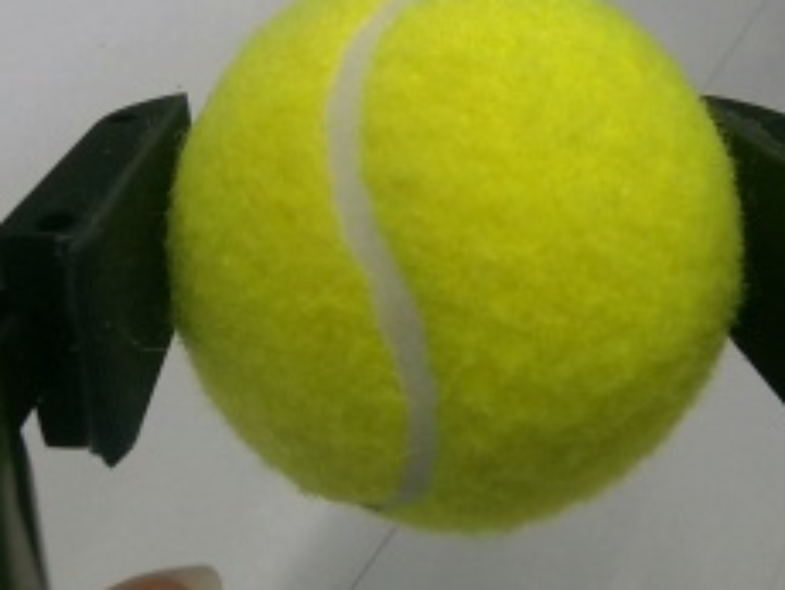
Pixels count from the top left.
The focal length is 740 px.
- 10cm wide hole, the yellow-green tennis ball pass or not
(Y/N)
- Y
